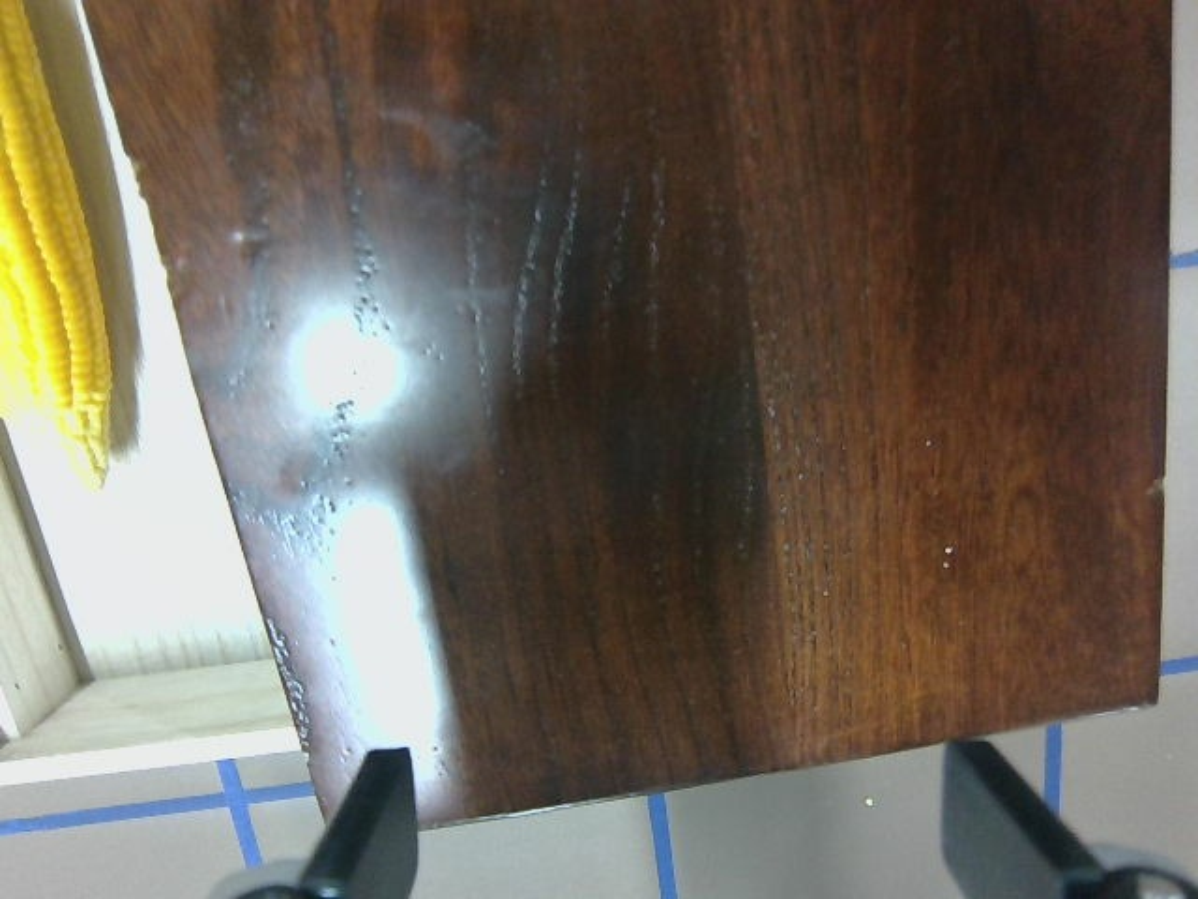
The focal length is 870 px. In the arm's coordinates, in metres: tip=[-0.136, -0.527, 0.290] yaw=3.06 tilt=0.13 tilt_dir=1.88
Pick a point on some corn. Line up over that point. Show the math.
Corn: at (55, 281)
Where the gripper would land: (633, 581)
Offset right in the image ≈ -0.173 m
Offset up in the image ≈ 0.087 m
Image right, in the arm's axes = (cos(yaw), sin(yaw)) = (cos(3.06), sin(3.06)) = (-0.997, 0.082)
Image up, in the arm's axes = (-sin(yaw), cos(yaw)) = (-0.082, -0.997)
Move = offset right × image right + offset up × image up = -0.173 × (-0.997, 0.082) + 0.087 × (-0.082, -0.997) = (0.165, -0.101) m
Target = tip + move = (-0.136, -0.527) + (0.165, -0.101) = (0.029, -0.628) m
Distance to move = √(0.165² + (-0.101)²) = 0.193 m
Already lined up (within 0.02 m)? 0.193 ≥ 0.02, so no
